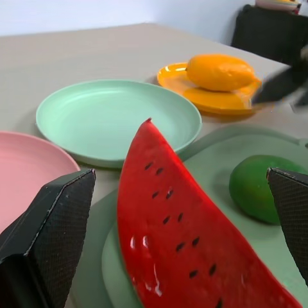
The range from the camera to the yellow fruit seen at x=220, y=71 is 0.404 m.
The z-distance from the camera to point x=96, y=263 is 0.168 m.
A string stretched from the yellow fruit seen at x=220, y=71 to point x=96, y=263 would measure 0.345 m.
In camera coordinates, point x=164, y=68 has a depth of 0.455 m.
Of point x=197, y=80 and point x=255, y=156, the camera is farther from point x=197, y=80.
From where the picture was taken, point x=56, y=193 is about 0.072 m away.
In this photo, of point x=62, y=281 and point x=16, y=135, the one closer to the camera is point x=62, y=281.
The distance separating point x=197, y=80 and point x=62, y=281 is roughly 0.403 m.
